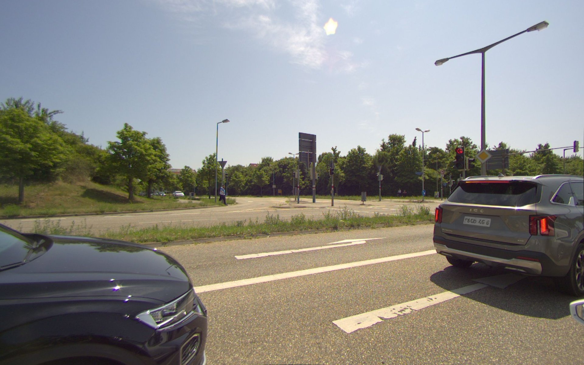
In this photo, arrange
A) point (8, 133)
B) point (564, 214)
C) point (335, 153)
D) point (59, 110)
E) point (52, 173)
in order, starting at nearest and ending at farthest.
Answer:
point (564, 214)
point (8, 133)
point (52, 173)
point (59, 110)
point (335, 153)

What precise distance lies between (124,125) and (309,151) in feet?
59.6

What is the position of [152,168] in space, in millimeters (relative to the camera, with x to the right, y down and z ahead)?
(-14160, -1604, 29852)

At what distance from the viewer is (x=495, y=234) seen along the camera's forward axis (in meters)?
4.32

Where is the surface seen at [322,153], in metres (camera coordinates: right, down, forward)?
(7.42, -7.93, 79.08)

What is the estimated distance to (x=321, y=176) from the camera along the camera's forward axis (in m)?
69.0

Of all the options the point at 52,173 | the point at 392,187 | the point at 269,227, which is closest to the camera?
the point at 269,227

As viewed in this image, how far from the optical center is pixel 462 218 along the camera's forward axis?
475 cm

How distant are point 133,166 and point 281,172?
40052mm

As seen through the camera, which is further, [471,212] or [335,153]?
[335,153]

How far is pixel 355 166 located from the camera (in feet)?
200

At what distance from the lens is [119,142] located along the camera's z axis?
28408 millimetres

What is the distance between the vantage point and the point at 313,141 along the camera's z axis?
3051 centimetres

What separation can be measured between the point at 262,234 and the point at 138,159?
23570 millimetres

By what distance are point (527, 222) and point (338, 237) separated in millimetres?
5048

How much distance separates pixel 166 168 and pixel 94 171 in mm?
8002

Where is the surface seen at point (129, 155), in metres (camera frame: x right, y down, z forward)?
(-15.20, -2.57, 27.56)

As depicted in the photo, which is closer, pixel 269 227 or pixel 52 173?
pixel 269 227

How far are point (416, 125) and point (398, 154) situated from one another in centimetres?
2801

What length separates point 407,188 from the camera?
57.6m

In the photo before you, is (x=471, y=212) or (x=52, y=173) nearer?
(x=471, y=212)

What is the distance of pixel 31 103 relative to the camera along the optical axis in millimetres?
31451

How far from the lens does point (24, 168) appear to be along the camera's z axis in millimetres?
20274
